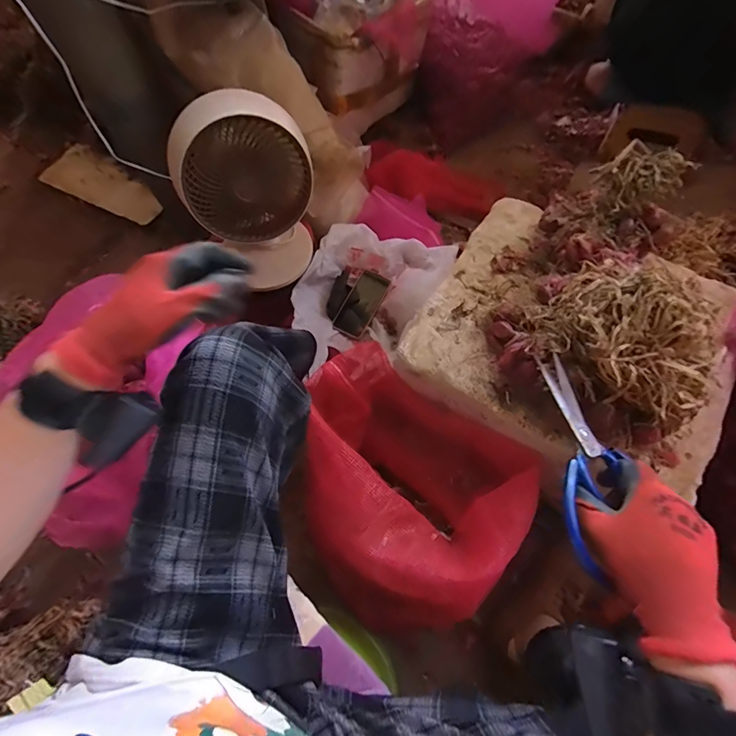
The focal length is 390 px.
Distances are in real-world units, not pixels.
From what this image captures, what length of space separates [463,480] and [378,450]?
168 mm

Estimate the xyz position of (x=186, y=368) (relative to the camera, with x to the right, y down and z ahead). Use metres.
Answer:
(-0.196, 0.001, 0.424)

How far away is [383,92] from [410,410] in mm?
956

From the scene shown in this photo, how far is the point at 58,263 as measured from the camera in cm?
125.9

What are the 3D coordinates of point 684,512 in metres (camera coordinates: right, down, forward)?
(0.239, 0.109, 0.298)

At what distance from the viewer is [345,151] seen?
0.866 m

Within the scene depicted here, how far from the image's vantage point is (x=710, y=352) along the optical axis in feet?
1.392

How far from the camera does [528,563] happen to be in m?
0.783

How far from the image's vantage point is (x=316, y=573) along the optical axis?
2.572 feet

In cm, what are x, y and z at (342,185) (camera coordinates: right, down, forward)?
(-5.9, -43.2, 93.2)

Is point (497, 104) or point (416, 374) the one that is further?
point (497, 104)

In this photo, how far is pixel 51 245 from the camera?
1.263m

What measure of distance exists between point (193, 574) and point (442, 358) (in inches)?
16.67

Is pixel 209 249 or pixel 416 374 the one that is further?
pixel 416 374

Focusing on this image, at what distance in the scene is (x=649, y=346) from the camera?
0.429 m

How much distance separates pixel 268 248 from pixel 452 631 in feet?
2.813

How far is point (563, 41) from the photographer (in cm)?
141.6

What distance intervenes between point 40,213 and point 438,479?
148.5cm

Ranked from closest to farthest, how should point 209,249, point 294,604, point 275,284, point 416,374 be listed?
1. point 209,249
2. point 294,604
3. point 416,374
4. point 275,284

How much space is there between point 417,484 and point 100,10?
1.038 metres

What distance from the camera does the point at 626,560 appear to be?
11.38 inches

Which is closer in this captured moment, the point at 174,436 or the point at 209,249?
the point at 209,249

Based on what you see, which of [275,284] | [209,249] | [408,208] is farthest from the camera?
[408,208]
